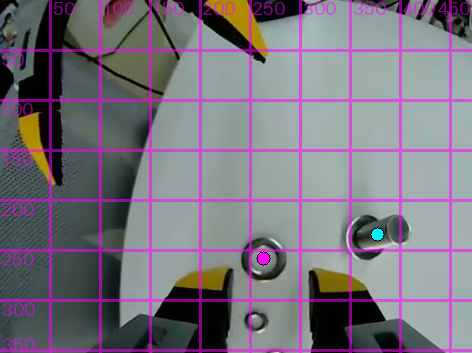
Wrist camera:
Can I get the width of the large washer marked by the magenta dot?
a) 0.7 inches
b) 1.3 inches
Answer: b)
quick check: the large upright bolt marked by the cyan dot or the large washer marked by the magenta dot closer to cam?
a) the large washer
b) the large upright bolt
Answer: b)
